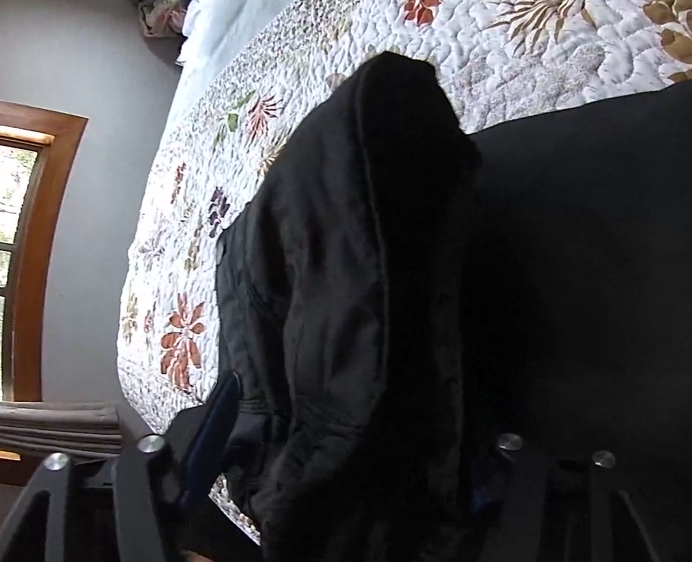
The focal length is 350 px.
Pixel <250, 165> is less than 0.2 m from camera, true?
No
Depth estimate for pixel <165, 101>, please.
1.5 m
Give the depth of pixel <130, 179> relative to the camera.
1.4 m
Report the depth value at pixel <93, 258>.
1.2 m
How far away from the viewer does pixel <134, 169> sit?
1.4 m
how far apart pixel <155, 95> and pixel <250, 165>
1.6 m
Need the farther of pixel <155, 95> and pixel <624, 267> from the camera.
Pixel <155, 95>
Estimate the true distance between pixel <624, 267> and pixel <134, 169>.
1.8 m
